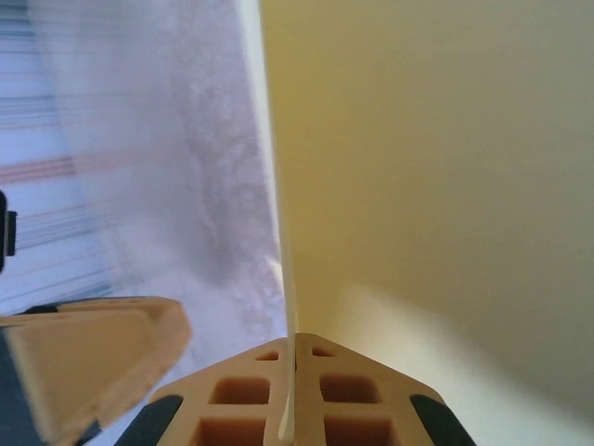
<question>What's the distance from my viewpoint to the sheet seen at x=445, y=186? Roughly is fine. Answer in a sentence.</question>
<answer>From the lens, the sheet seen at x=445, y=186 is about 0.08 metres away.</answer>
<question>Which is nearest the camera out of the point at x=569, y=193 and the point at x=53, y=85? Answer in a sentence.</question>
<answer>Weighing the point at x=569, y=193 against the point at x=53, y=85 for camera distance, the nearer is the point at x=569, y=193.</answer>
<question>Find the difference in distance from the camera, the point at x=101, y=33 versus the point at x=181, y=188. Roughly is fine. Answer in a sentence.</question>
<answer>How much farther the point at x=101, y=33 is than the point at x=181, y=188 from the camera: 0.05 metres.</answer>
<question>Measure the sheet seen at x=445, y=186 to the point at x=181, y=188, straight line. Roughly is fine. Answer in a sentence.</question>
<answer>The straight-line distance between the sheet seen at x=445, y=186 and the point at x=181, y=188 is 0.17 metres.</answer>
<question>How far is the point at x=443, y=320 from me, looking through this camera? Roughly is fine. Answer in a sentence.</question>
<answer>Relative to the camera, the point at x=443, y=320 sits at a depth of 0.09 metres.</answer>
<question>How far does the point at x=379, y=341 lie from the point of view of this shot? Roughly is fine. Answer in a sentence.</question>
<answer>The photo places the point at x=379, y=341 at a depth of 0.11 metres.</answer>
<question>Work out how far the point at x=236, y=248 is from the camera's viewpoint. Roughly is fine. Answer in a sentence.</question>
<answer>The depth of the point at x=236, y=248 is 0.18 metres.</answer>
